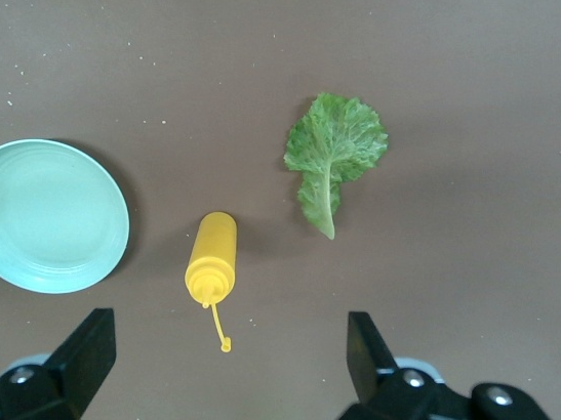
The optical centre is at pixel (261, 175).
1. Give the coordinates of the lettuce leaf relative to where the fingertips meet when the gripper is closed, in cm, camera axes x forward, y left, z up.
30.7, -10.3, 10.2
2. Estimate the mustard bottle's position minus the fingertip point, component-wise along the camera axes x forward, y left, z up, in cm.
20.1, 3.5, -2.4
